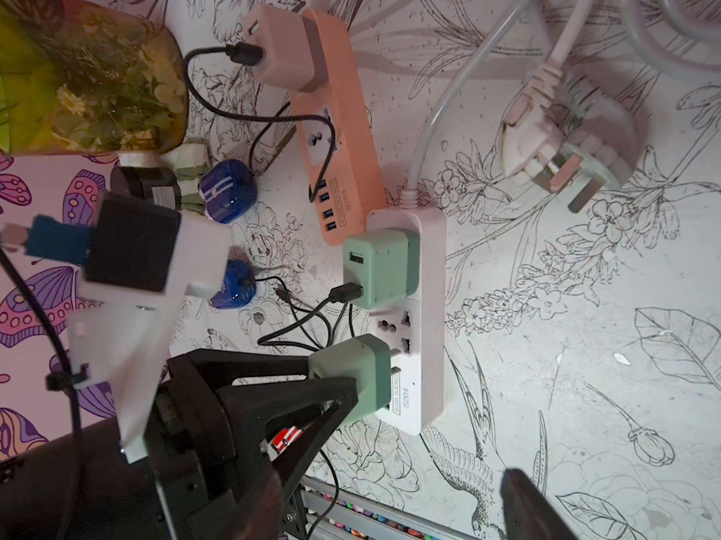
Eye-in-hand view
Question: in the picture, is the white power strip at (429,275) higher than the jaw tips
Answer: yes

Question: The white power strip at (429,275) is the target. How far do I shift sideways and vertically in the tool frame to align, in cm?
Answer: right 2.5 cm / down 2.6 cm

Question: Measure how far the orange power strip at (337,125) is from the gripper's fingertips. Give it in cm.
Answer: approx. 24.2 cm

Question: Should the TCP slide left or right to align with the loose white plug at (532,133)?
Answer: right

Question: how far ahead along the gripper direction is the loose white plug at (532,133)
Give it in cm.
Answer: approx. 14.2 cm

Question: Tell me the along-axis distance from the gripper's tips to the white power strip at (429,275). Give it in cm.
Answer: approx. 17.2 cm

